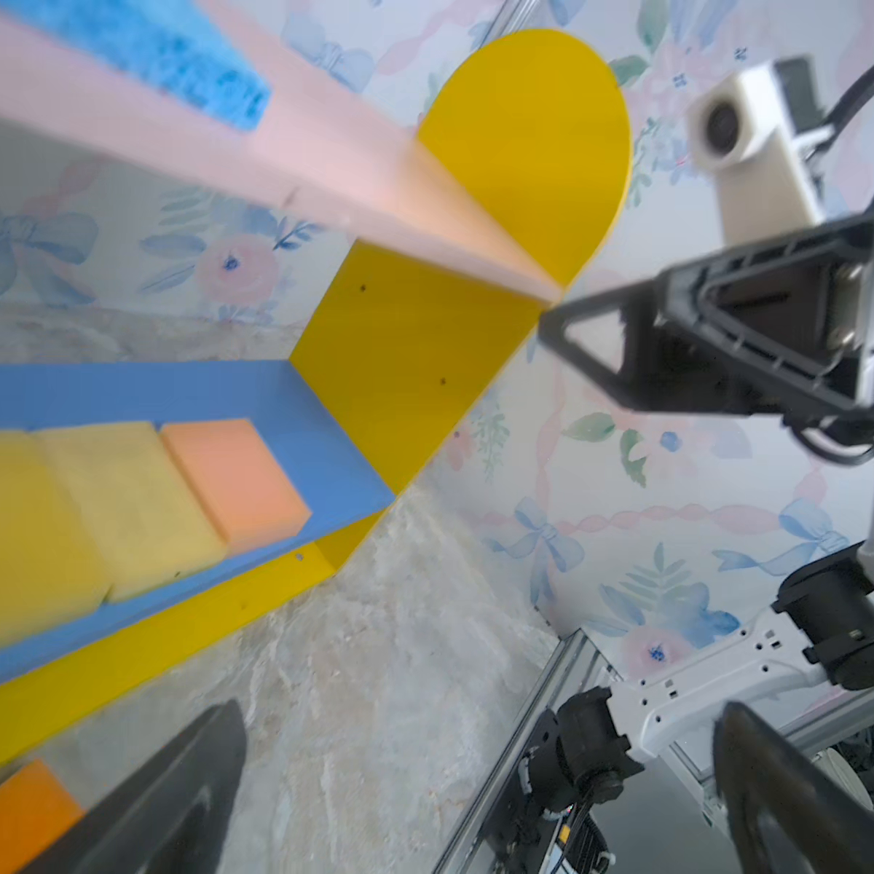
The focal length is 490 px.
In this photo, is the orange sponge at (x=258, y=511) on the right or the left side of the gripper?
left
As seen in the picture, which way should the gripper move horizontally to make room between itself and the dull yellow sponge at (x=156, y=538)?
right
